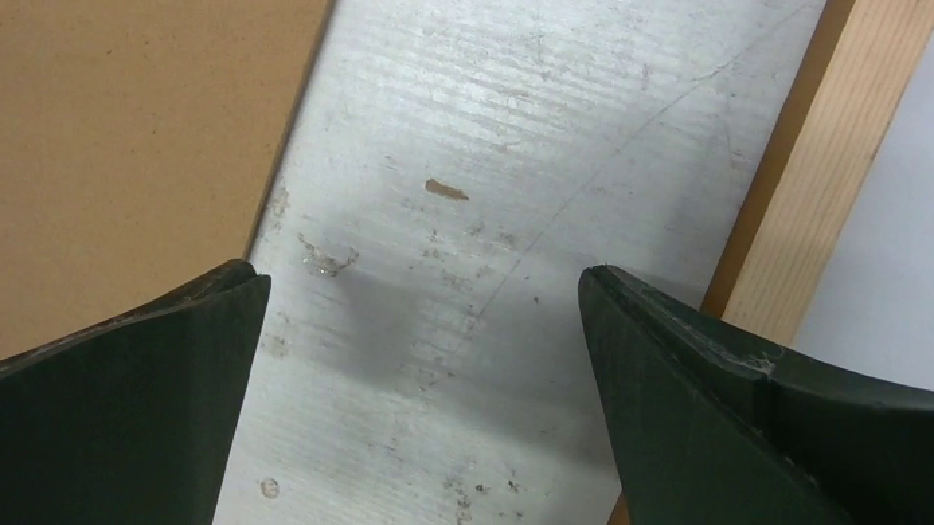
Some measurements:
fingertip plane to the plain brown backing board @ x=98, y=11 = 8 centimeters.
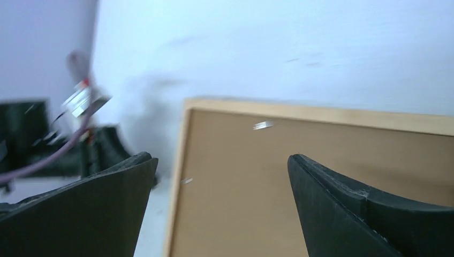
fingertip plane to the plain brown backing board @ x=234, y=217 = 3 centimeters.
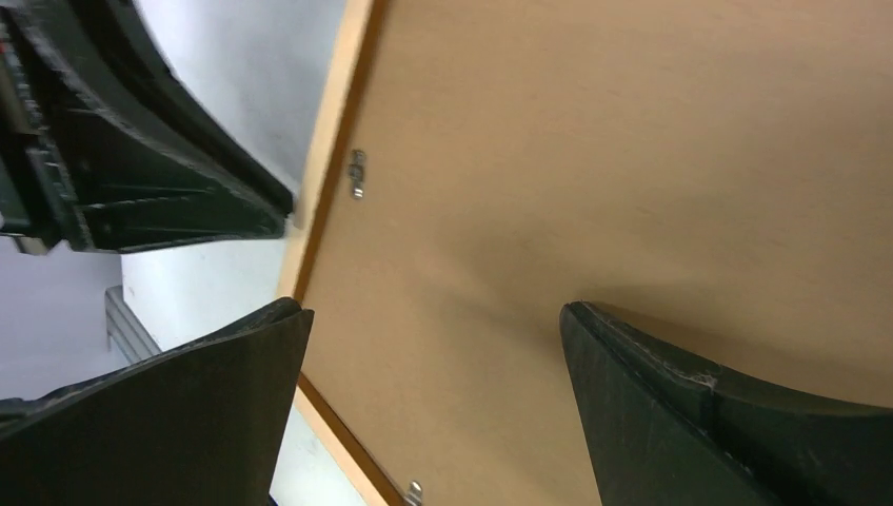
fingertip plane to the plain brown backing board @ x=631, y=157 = 3 centimeters.
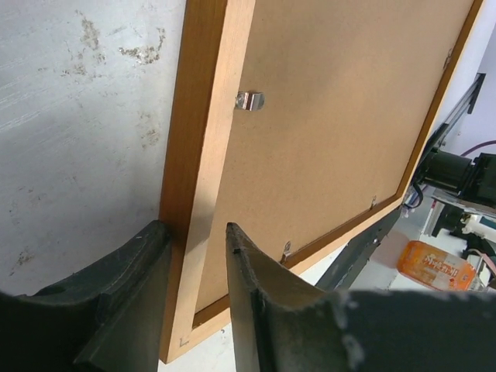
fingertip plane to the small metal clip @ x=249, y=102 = 5 centimeters.
